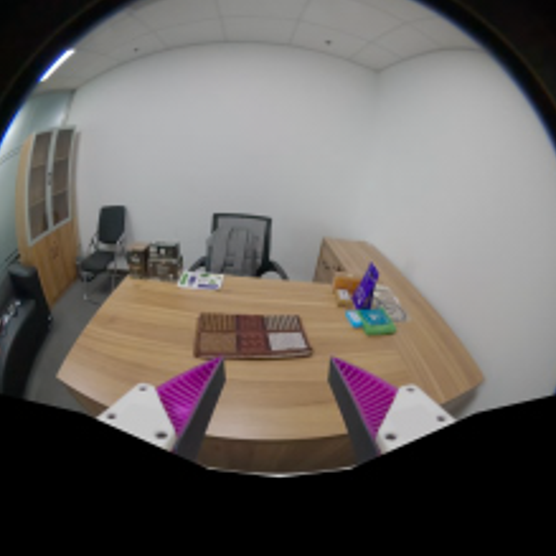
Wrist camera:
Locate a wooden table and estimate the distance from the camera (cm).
column 148, row 349, 56 cm
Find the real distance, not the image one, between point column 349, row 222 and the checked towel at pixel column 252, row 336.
174 cm.
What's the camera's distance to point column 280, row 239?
207 cm.
